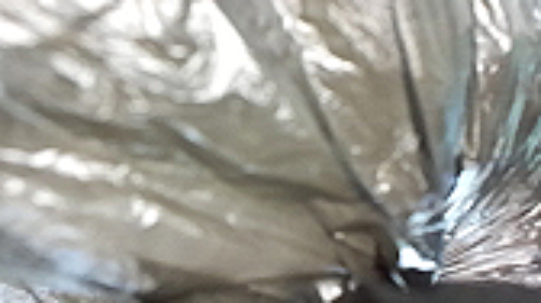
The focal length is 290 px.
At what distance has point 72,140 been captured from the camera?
0.303 feet

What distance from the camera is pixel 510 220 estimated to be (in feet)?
0.461

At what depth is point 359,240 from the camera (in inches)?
5.48

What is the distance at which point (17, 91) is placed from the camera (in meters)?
0.098

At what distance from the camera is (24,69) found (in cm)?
10.3

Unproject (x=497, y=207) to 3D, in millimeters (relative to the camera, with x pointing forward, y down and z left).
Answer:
(139, 27, -108)

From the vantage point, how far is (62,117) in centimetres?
8.9

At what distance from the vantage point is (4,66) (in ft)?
0.402

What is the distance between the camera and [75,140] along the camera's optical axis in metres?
0.093

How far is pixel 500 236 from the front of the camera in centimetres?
14.2
